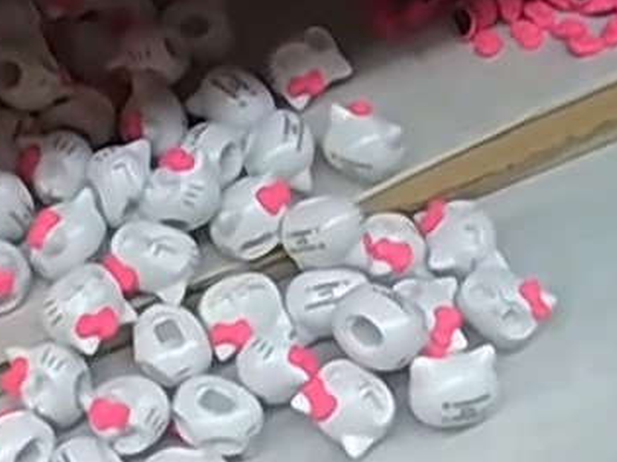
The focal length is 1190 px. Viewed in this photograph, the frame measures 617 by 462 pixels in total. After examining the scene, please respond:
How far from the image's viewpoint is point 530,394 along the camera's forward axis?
1.143ft

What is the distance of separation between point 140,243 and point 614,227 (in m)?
0.152

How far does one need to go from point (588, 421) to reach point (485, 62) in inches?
5.25

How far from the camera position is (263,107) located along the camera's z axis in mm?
380

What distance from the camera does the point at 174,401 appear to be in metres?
0.329

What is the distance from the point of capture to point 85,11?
391 mm

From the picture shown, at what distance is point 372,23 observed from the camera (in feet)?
1.355

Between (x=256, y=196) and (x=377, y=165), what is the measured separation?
0.041 metres

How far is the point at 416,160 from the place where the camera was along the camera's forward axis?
379mm

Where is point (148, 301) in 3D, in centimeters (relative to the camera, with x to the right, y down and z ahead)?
(-4.7, 2.1, 34.4)

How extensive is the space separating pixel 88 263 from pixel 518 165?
0.140 meters

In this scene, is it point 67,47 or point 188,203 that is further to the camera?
point 67,47

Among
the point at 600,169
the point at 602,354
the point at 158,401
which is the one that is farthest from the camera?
the point at 600,169

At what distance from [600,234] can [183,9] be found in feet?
0.514

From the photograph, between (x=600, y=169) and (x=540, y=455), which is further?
(x=600, y=169)

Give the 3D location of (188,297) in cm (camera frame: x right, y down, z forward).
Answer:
(-3.6, 2.0, 35.0)

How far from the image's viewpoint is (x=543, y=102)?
39.5 cm

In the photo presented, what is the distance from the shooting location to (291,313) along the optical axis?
0.352 m

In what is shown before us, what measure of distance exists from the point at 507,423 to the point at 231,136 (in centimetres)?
12.1

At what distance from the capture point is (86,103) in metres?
0.375

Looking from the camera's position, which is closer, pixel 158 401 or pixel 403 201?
pixel 158 401

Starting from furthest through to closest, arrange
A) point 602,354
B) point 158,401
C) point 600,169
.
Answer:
point 600,169, point 602,354, point 158,401

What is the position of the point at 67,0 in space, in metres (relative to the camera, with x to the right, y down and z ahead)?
(-0.079, -0.075, 0.388)
